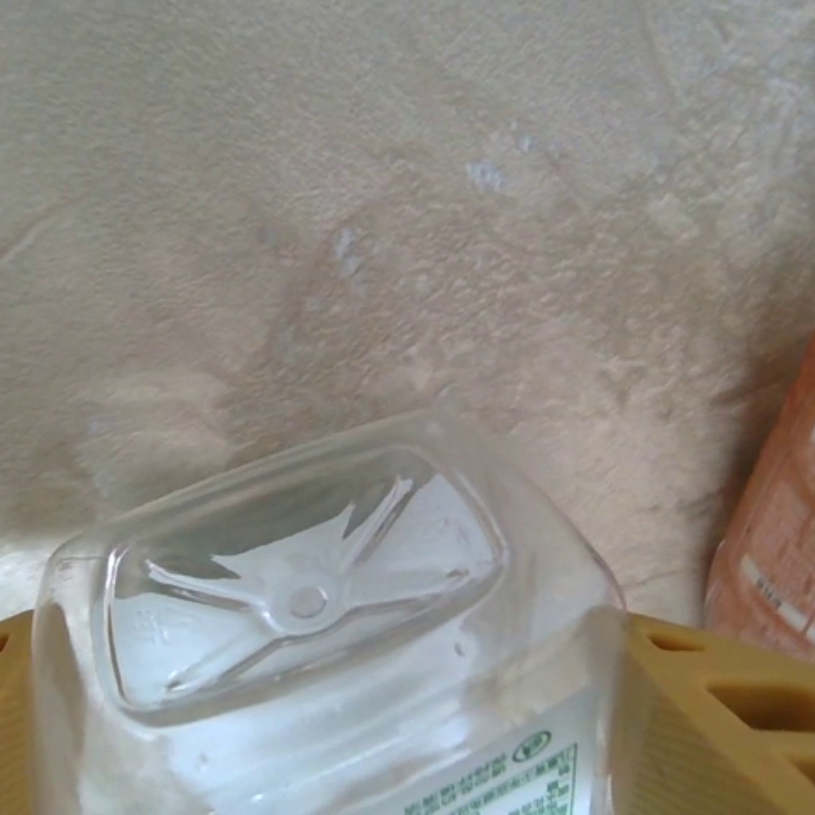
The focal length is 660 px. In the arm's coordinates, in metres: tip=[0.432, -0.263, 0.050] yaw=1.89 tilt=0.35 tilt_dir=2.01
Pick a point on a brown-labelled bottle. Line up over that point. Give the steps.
Brown-labelled bottle: pixel (810, 511)
Going straight down, the gripper lands at: (311, 600)
Error right in the picture ≈ 0.085 m
Error up in the picture ≈ 0.007 m
Picture right, in the arm's axes = (cos(yaw), sin(yaw)) = (cos(1.89), sin(1.89)) = (-0.314, 0.949)
Picture up, in the arm's axes = (-sin(yaw), cos(yaw)) = (-0.949, -0.314)
Move = error right × picture right + error up × picture up = 0.085 × (-0.314, 0.949) + 0.007 × (-0.949, -0.314) = (-0.033, 0.078) m
New position = tip + move = (0.432, -0.263) + (-0.033, 0.078) = (0.399, -0.185) m
Distance to move = √((-0.033)² + 0.078²) = 0.085 m
Lined up to begin with (within 0.02 m)? 0.085 ≥ 0.02, so no
